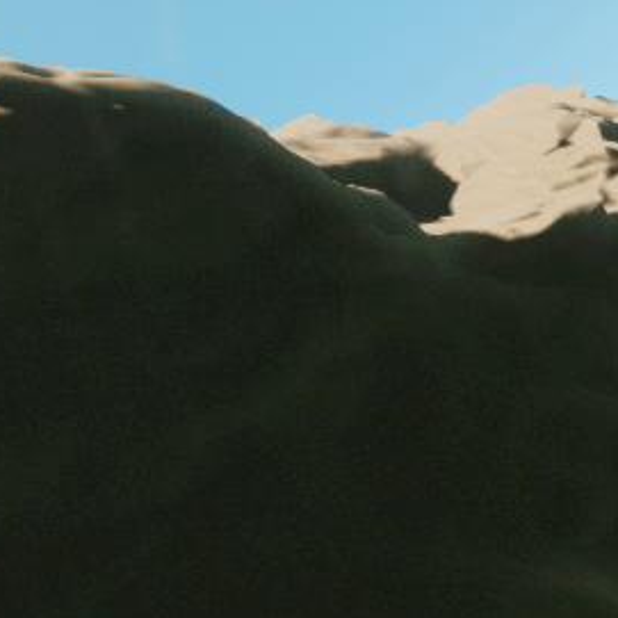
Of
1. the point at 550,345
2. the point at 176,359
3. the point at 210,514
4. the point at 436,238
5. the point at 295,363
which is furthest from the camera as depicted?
the point at 436,238

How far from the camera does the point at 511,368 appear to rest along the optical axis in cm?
3478

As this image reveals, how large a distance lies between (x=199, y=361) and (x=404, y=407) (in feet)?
28.6

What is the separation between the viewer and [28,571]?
19007 millimetres

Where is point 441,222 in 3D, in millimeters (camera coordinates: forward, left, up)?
(58735, -10117, 7291)

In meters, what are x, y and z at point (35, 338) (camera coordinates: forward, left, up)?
(22.65, 8.67, -0.82)

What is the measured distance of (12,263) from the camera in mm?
24384

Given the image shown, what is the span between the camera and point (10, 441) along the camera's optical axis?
1977cm

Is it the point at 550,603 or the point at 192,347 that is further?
the point at 192,347

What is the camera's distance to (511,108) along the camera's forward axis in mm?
71076

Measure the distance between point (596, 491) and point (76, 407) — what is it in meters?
19.6

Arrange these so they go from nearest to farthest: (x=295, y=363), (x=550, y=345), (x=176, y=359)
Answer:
(x=176, y=359) → (x=295, y=363) → (x=550, y=345)

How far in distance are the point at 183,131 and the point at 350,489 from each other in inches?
634

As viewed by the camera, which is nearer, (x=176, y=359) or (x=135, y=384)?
(x=135, y=384)

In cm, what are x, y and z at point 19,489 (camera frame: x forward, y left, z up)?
(2011, 789, -468)

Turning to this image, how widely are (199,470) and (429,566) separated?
7.46 m

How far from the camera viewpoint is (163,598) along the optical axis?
20614 millimetres

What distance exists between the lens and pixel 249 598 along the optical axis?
21.8 meters

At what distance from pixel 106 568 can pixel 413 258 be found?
19.7 meters

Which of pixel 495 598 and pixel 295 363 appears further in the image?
pixel 295 363

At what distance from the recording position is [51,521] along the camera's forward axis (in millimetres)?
20521

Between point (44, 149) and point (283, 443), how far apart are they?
1399 cm

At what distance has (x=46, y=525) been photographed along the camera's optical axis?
2037 centimetres
